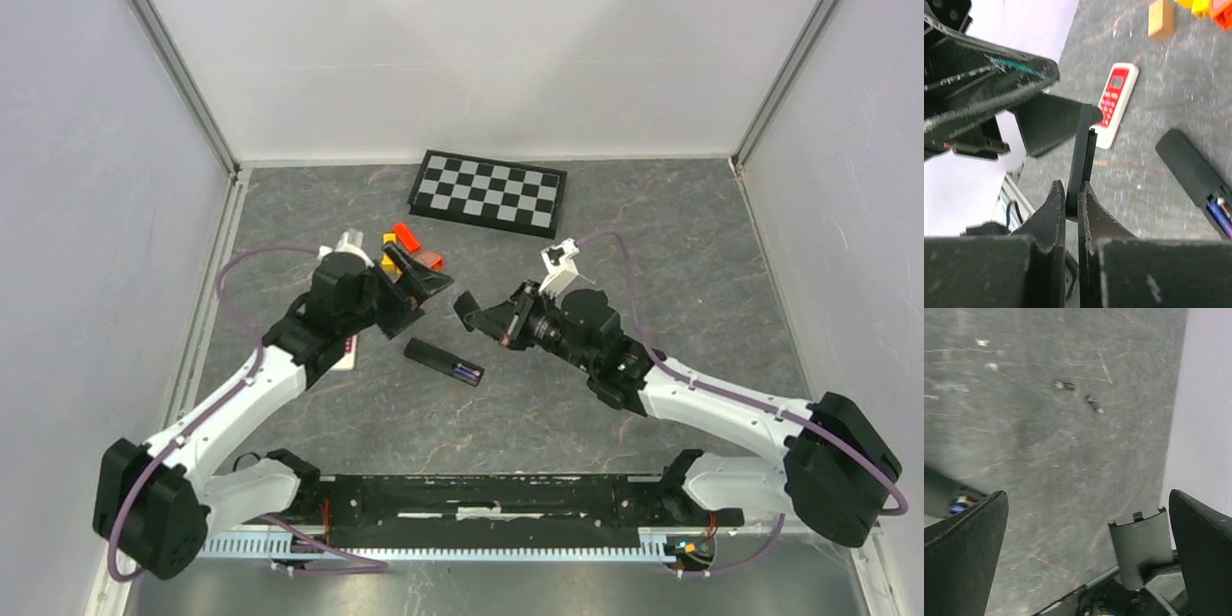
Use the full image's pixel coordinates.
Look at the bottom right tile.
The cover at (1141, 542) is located 56 millimeters from the end effector's fingertips.
